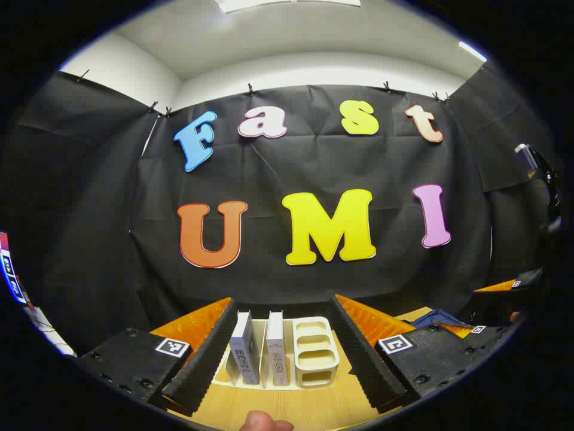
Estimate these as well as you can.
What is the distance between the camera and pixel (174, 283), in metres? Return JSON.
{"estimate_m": 0.63}

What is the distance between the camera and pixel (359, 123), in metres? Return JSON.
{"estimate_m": 0.78}

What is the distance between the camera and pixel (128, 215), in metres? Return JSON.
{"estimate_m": 0.65}

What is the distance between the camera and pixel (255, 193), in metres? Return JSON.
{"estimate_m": 0.72}

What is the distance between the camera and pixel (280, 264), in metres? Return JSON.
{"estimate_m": 0.66}

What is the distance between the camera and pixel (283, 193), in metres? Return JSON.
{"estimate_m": 0.72}

